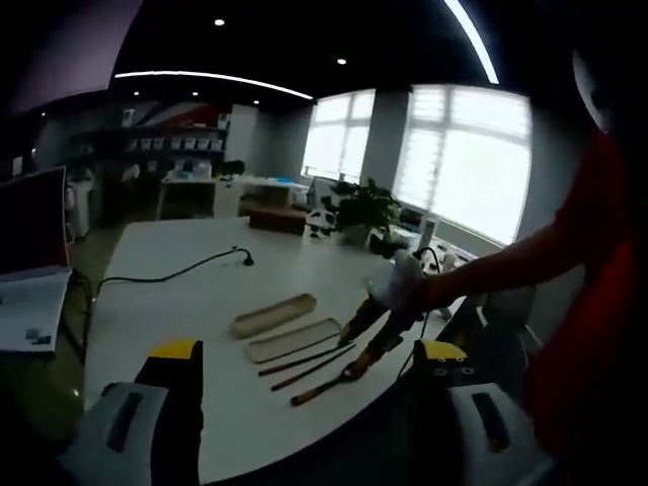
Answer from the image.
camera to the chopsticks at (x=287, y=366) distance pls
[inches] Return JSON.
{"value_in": 14.7}

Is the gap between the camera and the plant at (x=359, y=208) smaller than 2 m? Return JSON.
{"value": true}

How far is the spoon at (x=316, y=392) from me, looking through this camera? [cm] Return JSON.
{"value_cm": 32.5}

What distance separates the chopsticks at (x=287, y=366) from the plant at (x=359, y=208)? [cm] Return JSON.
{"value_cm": 90.4}

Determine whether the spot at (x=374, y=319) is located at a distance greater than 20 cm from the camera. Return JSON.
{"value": true}

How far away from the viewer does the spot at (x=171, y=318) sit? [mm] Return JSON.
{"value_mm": 401}

